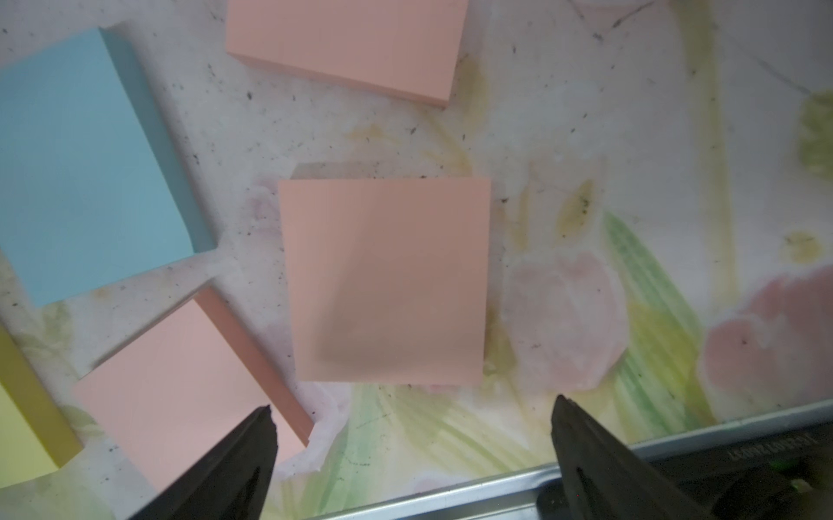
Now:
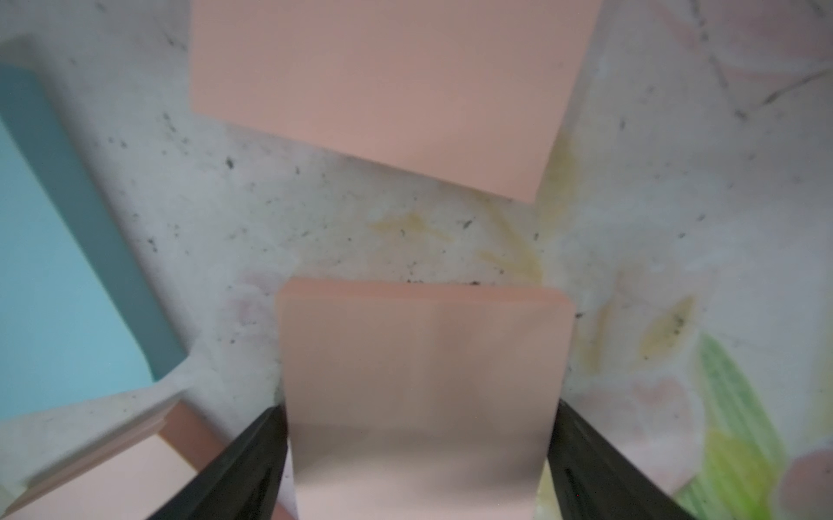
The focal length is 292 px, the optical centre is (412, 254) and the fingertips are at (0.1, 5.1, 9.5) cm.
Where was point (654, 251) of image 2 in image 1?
[554, 145]
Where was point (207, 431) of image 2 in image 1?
[230, 314]
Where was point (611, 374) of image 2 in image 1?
[538, 251]
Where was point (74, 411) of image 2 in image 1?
[133, 297]
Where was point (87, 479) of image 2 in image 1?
[144, 340]
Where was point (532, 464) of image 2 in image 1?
[477, 324]
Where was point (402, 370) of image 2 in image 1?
[369, 236]
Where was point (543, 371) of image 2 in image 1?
[474, 235]
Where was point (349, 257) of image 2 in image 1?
[330, 161]
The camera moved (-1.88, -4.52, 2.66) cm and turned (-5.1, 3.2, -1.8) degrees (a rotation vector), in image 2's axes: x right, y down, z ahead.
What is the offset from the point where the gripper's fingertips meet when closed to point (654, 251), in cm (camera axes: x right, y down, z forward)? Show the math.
Match in image 1: (554, 145)
Lens distortion: small
Corrected for the turn = (554, 145) rotated by (5.1, -3.2, 1.8) degrees = (543, 122)
Parallax in y = 122 - 251 = -129 px
Pixels from centre = 122 - 254 = -132 px
Depth = (focal length * move down - pixels from centre * move ahead) / parallax = (292 * (-4.52) - (-132) * 2.66) / (-129) = (-1319.84 - (-351.12)) / (-129) = -968.72 / (-129) = 7.5 cm
Right of the camera = (x - centre x) * depth / focal length = (654 - 412) * 7.5 / 292 = 6.2 cm
Down from the camera = (y - centre y) * depth / focal length = (251 - 254) * 7.5 / 292 = -0.1 cm
Offset = (right, down, depth) - fingertips = (6.2, -0.1, 7.5) - (0.1, 5.1, 9.5) = (6.1, -5.2, -2.0) cm
Would the fingertips close on that exact spot? no
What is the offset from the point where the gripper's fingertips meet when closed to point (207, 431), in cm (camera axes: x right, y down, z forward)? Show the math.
Match in image 1: (230, 314)
Lens distortion: small
Corrected for the turn = (230, 314) rotated by (5.1, -3.2, 1.8) degrees = (208, 283)
Parallax in y = 283 - 431 = -148 px
Pixels from centre = 283 - 254 = 29 px
Depth = (focal length * move down - pixels from centre * move ahead) / parallax = (292 * (-4.52) - 29 * 2.66) / (-148) = (-1319.84 - 77.14) / (-148) = -1396.98 / (-148) = 9.4 cm
Right of the camera ~ -6.6 cm
Down from the camera ~ 5.4 cm
Offset = (right, down, depth) - fingertips = (-6.6, 5.4, 9.4) - (0.1, 5.1, 9.5) = (-6.7, 0.3, -0.1) cm
Would the fingertips close on that exact spot? no
